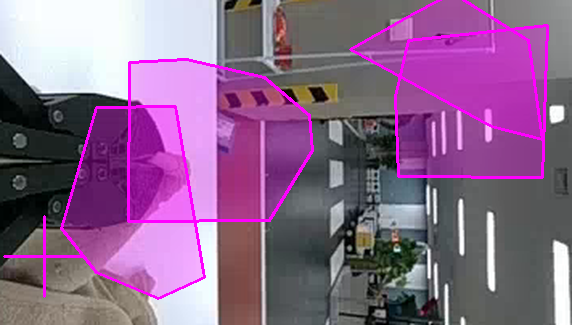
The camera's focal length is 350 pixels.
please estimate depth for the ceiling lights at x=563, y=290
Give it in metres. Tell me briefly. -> Seen from the camera, the ceiling lights at x=563, y=290 lies at a depth of 3.34 m.
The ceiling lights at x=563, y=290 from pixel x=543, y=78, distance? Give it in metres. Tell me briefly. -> The straight-line distance between the ceiling lights at x=563, y=290 and pixel x=543, y=78 is 2.67 m.
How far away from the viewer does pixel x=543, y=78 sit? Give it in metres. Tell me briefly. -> The depth of pixel x=543, y=78 is 1.74 m.
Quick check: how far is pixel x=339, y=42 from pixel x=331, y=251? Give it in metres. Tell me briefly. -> The estimated distance from pixel x=331, y=251 to pixel x=339, y=42 is 5.31 m.
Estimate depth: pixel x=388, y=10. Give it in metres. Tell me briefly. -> Pixel x=388, y=10 is at a depth of 1.98 m.
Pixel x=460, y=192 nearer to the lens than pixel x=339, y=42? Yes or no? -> no
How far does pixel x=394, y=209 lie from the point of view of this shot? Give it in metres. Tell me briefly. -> Relative to the camera, pixel x=394, y=209 sits at a depth of 12.50 m.
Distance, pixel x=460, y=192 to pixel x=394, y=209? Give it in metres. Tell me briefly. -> The direct distance between pixel x=460, y=192 and pixel x=394, y=209 works out to 4.67 m.
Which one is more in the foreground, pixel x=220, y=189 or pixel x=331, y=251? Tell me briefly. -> Checking pixel x=220, y=189 against pixel x=331, y=251, the one with less depth is pixel x=220, y=189.
